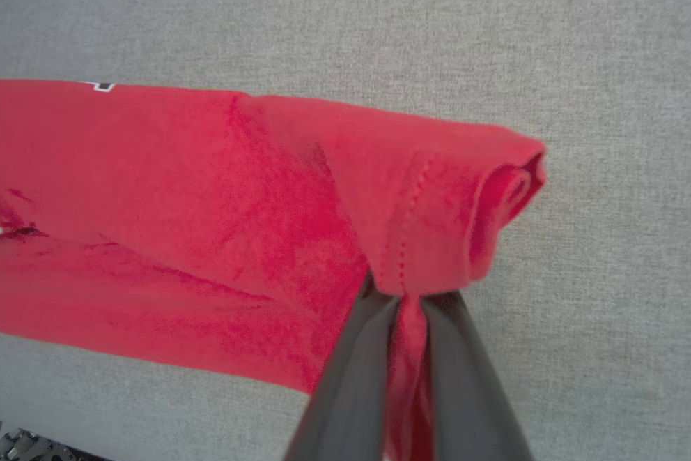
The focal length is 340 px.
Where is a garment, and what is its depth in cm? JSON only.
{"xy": [177, 219], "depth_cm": 17.2}
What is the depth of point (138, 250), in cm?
17.4
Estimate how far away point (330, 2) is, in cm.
16.7
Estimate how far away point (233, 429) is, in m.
0.179
